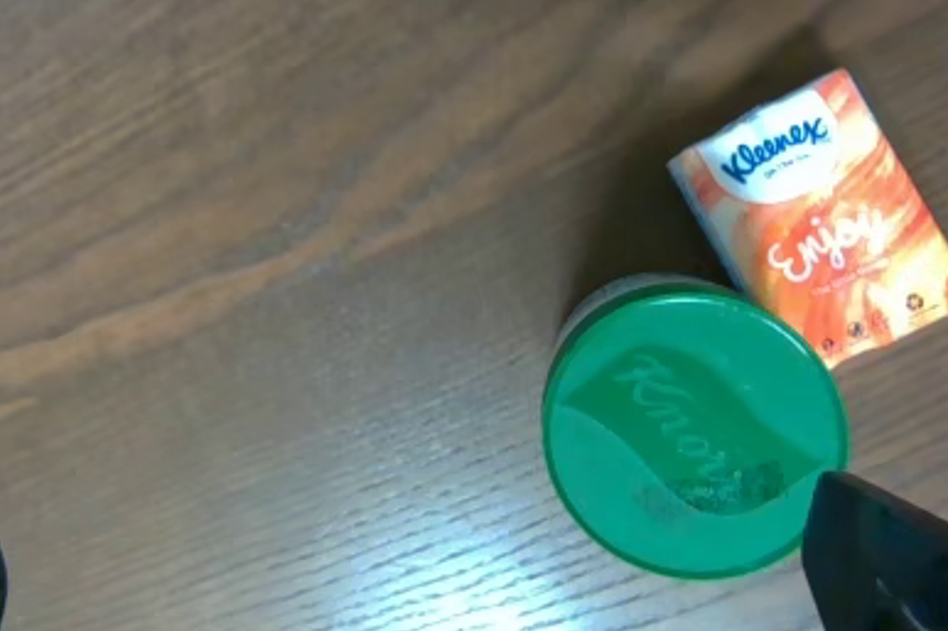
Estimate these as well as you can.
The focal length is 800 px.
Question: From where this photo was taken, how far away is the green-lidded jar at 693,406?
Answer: 17.6 cm

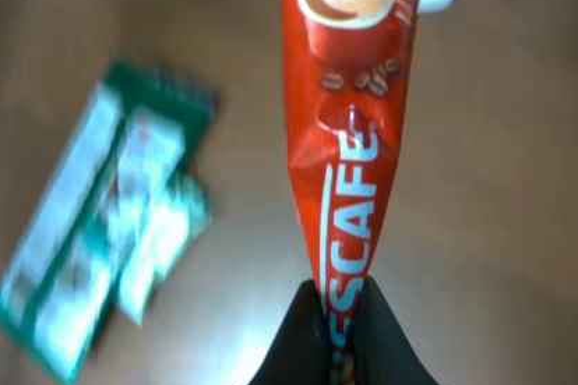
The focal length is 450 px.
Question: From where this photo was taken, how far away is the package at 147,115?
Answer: 44.1 cm

